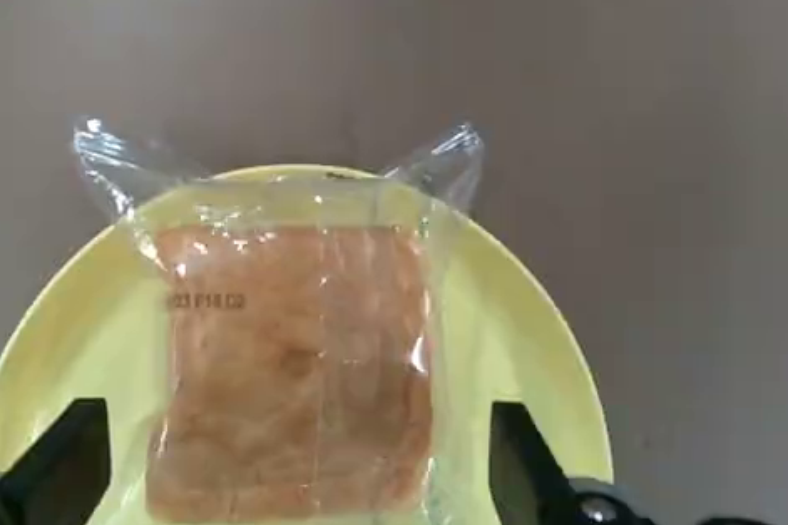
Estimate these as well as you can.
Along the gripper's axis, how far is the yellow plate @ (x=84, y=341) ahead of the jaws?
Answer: 4.5 cm ahead.
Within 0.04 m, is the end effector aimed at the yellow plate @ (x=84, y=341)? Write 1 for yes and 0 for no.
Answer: 0
